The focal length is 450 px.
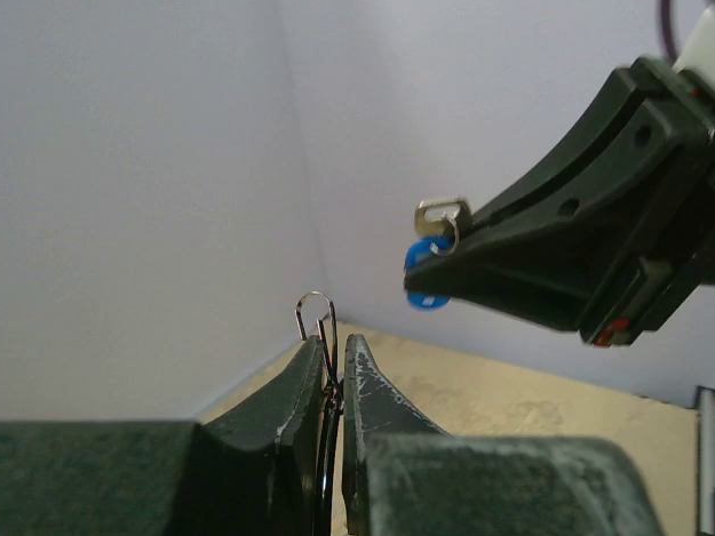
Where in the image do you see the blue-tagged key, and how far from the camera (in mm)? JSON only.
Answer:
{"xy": [427, 301], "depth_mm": 214}

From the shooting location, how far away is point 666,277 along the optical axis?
0.158 meters

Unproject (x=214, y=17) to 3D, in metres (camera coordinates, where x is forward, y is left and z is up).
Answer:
(0.743, 0.240, 0.420)

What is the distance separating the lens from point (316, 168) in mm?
955

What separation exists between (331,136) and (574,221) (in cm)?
79.3

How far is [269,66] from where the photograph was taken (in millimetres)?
848

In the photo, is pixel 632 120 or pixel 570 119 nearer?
pixel 632 120

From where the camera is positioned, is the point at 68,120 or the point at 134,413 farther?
the point at 134,413

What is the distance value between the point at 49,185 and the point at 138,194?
120 mm

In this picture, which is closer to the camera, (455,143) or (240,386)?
(455,143)

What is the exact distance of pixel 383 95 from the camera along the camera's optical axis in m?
0.798

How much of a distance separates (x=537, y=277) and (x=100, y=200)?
2.109ft

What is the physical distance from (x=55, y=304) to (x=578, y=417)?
0.774 metres

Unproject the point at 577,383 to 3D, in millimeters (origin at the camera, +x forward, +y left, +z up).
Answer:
(738, -369, -194)

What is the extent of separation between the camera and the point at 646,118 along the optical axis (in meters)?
0.140

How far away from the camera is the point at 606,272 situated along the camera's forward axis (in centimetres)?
16.9

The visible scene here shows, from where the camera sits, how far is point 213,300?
0.816m

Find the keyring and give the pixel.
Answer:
(317, 309)

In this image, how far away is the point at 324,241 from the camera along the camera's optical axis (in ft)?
3.354
